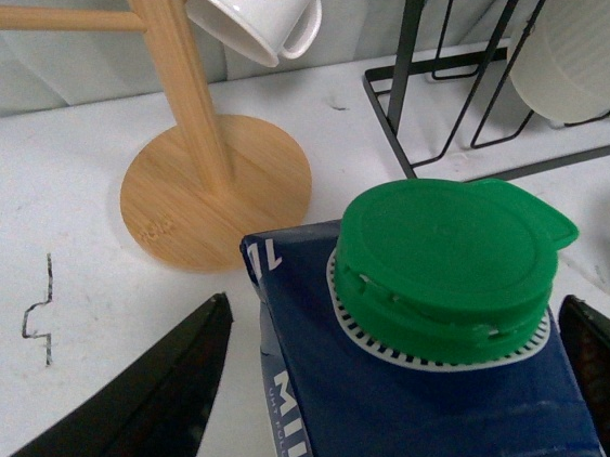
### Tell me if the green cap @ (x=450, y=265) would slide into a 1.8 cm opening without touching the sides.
No

